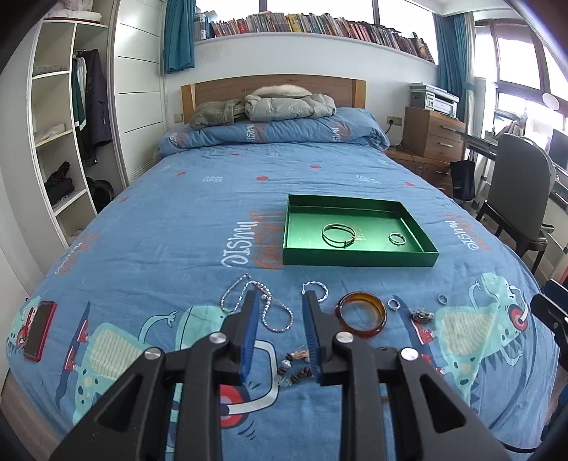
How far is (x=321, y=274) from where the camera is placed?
13.76 inches

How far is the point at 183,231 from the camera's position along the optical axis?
46.5 cm

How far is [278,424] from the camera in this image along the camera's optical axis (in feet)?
0.570

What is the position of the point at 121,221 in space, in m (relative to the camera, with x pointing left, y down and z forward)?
(0.486, -0.053, 0.534)

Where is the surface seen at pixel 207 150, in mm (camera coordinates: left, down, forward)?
(441, -529, 1182)

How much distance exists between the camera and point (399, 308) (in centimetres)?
28.4

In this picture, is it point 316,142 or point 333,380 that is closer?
point 333,380

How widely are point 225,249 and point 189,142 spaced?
1.146 meters

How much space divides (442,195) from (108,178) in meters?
1.964

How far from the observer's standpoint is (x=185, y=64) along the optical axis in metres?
1.232

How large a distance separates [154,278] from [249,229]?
0.720 ft

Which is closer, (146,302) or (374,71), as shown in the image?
(146,302)

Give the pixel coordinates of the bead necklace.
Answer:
(268, 299)

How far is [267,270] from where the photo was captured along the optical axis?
360 millimetres

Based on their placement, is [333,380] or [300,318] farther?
[300,318]

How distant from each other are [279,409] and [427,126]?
78.51 inches

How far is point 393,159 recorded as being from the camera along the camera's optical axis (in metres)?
1.487

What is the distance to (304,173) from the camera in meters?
0.756
